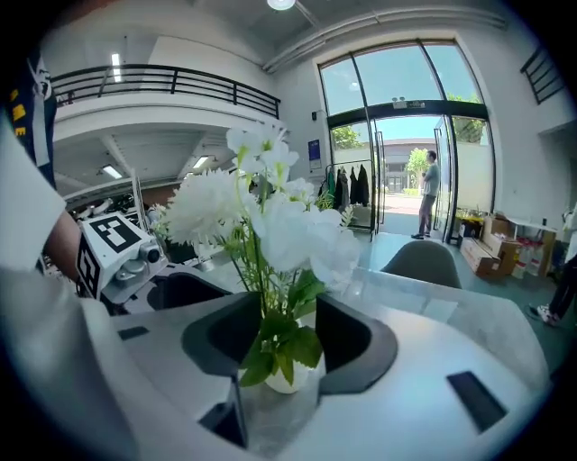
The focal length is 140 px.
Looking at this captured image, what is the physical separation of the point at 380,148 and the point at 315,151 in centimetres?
143.8

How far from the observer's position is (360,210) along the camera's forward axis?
115.08 inches

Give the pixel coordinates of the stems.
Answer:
(270,298)

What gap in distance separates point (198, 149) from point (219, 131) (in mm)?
1444

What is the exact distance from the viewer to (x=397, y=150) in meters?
2.203

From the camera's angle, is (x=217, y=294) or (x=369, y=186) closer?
(x=217, y=294)

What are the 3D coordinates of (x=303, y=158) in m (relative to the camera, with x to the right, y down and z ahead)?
(0.371, -1.713, 3.189)

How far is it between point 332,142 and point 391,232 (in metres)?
2.531

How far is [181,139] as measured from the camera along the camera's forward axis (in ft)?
7.309

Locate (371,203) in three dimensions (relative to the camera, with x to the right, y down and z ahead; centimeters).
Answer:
(181.0, -50.4, 266.4)

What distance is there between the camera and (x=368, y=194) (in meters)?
2.584

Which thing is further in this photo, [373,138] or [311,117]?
[311,117]

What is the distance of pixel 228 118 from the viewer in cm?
205.0

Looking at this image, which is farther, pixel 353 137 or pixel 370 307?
pixel 353 137

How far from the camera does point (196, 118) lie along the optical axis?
1648 millimetres

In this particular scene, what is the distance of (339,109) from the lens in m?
2.455

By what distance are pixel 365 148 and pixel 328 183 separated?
3.688 feet

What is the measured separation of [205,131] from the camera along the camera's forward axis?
2113mm
